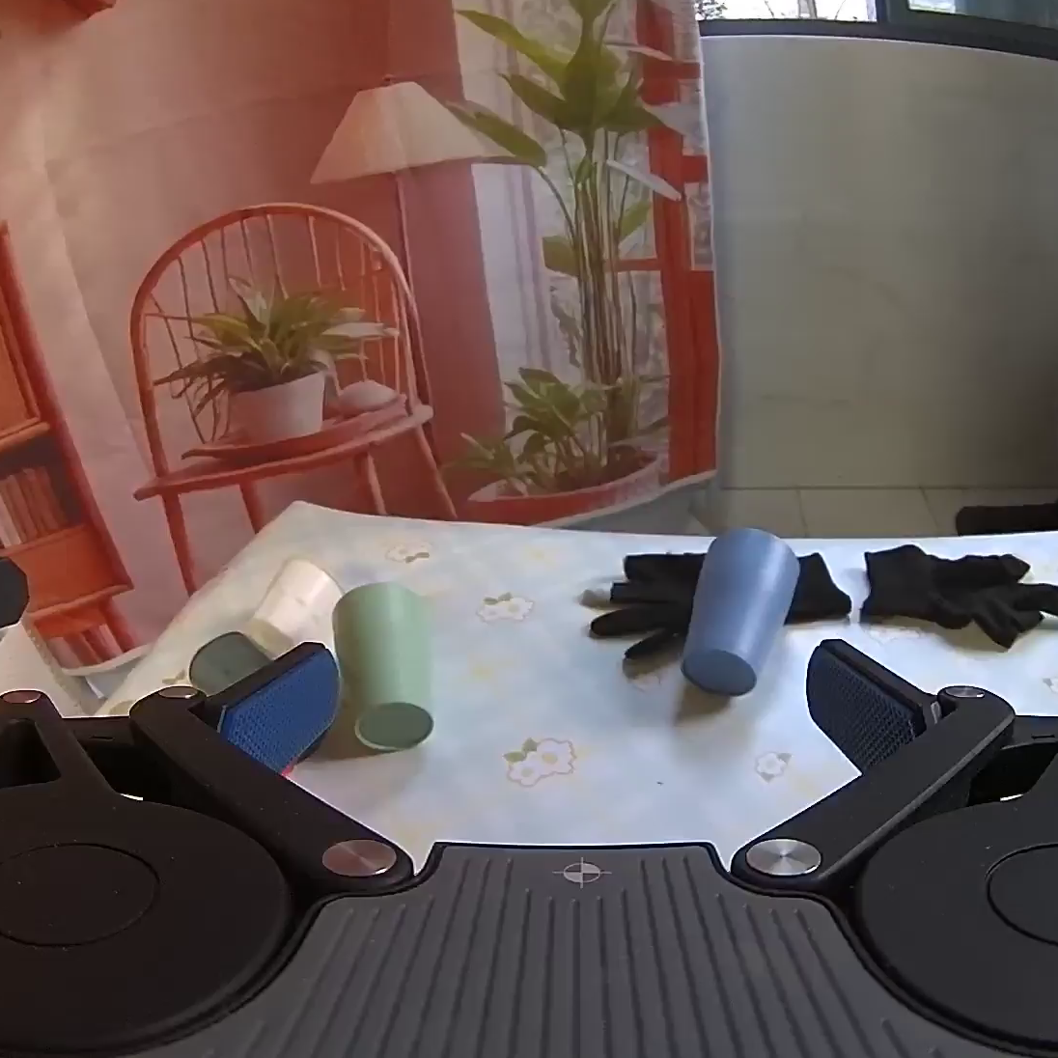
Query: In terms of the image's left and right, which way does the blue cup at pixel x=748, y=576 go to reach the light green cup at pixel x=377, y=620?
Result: left
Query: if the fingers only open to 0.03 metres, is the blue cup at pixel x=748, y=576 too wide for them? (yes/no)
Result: Yes.
